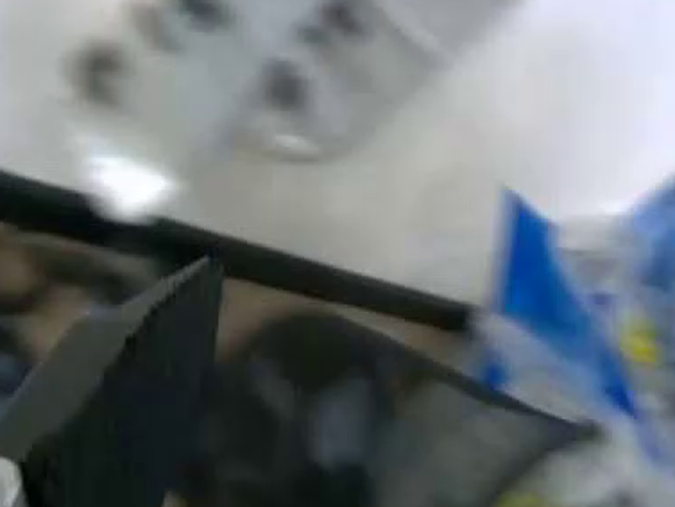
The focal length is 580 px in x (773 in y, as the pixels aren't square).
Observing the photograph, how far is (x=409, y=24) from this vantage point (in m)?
0.416

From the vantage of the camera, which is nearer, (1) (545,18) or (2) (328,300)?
(1) (545,18)

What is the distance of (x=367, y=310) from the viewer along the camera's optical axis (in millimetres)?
779

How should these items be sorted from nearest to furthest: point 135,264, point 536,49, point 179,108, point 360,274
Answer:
point 179,108 < point 536,49 < point 135,264 < point 360,274

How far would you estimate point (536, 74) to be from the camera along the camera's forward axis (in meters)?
0.491

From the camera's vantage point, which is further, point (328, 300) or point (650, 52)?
point (328, 300)

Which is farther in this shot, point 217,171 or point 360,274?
point 360,274

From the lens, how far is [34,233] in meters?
0.542

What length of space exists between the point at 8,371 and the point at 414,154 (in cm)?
36.7

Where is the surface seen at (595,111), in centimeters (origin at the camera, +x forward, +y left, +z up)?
(54.8, -25.2, 10.4)

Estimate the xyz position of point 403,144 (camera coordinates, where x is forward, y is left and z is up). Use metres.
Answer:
(0.538, -0.063, 0.075)

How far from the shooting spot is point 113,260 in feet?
1.873

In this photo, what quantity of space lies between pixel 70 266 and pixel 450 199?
36.9cm

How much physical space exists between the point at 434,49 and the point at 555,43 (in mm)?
110

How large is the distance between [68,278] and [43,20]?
205 mm

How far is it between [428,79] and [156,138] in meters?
0.216

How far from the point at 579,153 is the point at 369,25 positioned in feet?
0.996

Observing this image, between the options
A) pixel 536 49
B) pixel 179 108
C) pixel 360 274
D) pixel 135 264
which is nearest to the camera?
pixel 179 108

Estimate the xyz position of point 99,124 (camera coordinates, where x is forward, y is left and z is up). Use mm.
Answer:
(350, 133, 55)

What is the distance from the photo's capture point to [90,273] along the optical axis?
0.555 metres

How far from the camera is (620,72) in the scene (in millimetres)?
510

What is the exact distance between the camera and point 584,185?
25.58 inches

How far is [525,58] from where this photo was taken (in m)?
0.476
